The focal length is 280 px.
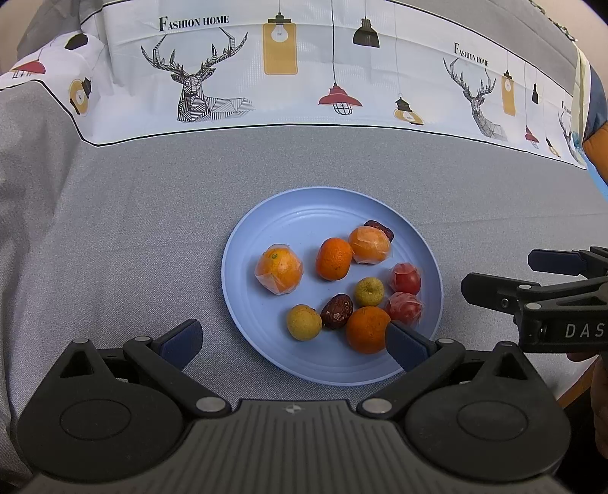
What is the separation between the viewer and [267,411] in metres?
0.058

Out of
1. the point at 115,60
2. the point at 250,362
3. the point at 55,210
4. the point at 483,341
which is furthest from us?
the point at 115,60

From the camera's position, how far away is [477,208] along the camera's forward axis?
0.344 meters

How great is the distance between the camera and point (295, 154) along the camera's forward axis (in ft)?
1.173

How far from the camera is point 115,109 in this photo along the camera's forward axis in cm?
36.6

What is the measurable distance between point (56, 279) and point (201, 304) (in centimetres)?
17.3

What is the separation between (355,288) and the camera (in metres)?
0.235

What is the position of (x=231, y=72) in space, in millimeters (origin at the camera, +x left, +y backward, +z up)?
(109, -401, 310)

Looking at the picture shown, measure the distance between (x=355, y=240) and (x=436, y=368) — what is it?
18.2cm

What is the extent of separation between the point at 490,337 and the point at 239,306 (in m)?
0.251

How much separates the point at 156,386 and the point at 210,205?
0.248m

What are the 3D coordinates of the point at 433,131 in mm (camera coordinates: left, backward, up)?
(-257, -448, 231)

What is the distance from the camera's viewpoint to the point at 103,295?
217 millimetres

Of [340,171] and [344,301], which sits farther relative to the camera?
[340,171]

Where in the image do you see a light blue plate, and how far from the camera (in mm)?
(304, 213), 286 mm

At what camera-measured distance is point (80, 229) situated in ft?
0.829

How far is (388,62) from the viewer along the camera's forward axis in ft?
1.431

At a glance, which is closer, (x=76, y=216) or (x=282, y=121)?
(x=76, y=216)
